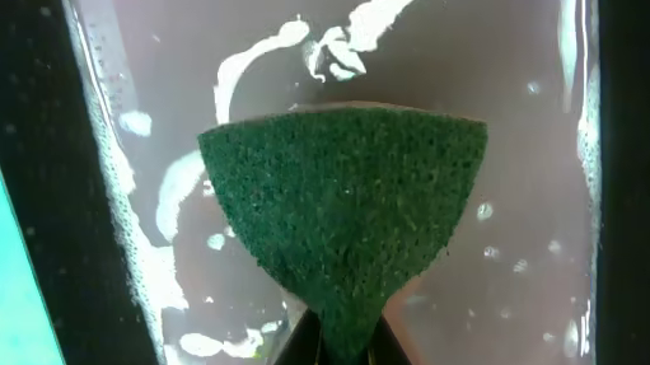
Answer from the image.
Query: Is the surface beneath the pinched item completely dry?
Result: No, the surface is not dry; it appears wet, with shiny droplets and glossy patches.
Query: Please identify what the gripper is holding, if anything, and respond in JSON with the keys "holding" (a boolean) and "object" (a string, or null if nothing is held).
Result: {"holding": true, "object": "green sponge"}
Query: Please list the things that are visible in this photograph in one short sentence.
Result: The photograph shows a green sponge, dark gripper fingertips, a wet, shiny greyish surface with dark borders, and a turquoise area at the left edge.
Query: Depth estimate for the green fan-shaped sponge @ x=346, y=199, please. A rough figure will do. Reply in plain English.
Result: Measured from the camera, the green fan-shaped sponge @ x=346, y=199 is 8 cm away.
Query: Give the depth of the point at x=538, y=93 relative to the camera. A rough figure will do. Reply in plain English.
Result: From the look of it, the point at x=538, y=93 is 13 cm from the camera.
